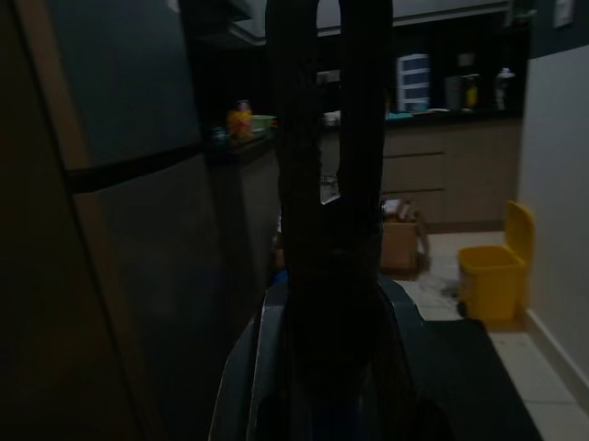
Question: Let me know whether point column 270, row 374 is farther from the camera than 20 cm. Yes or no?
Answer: No.

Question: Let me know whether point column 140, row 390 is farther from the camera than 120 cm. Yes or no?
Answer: No.

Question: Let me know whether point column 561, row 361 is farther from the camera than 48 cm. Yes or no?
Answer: Yes.

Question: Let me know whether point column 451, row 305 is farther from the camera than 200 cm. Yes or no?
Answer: No.

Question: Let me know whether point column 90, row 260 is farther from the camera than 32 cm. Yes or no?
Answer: Yes.

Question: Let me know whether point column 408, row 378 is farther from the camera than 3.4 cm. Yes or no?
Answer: Yes.

